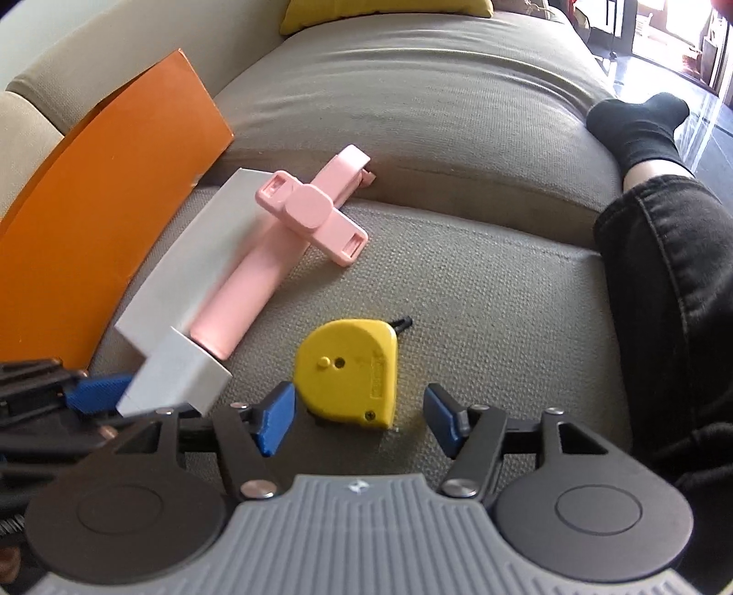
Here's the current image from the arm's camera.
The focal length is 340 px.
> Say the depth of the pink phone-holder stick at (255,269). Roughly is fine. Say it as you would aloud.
eighteen centimetres
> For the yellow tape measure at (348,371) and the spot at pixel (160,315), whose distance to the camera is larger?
the spot at pixel (160,315)
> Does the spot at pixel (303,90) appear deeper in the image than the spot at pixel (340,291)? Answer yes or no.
yes
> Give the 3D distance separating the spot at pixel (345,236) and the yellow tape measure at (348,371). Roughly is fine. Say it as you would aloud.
ten centimetres
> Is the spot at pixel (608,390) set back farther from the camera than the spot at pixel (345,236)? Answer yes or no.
no
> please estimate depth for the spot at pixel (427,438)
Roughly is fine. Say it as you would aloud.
fourteen centimetres
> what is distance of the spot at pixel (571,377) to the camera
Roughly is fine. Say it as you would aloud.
fourteen centimetres
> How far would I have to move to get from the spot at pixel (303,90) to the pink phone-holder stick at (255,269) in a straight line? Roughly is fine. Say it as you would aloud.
twenty-seven centimetres
